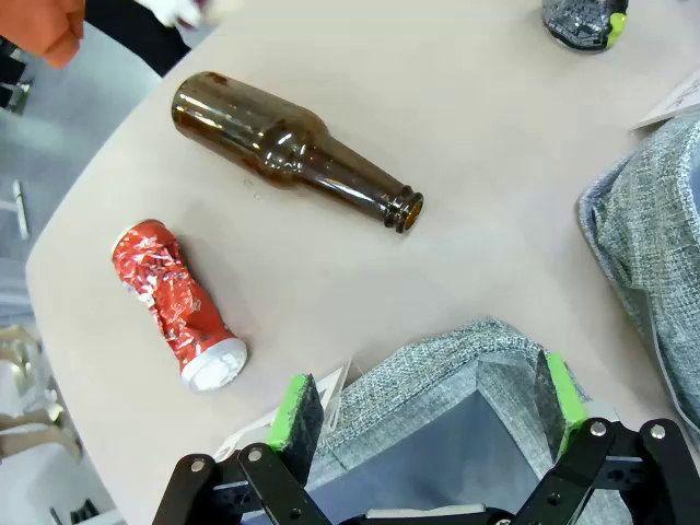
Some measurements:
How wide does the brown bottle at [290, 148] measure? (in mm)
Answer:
47 mm
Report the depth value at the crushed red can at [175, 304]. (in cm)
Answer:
25 cm
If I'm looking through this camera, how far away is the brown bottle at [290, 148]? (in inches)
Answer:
9 in
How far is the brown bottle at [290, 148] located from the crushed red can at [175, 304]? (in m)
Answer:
0.13 m
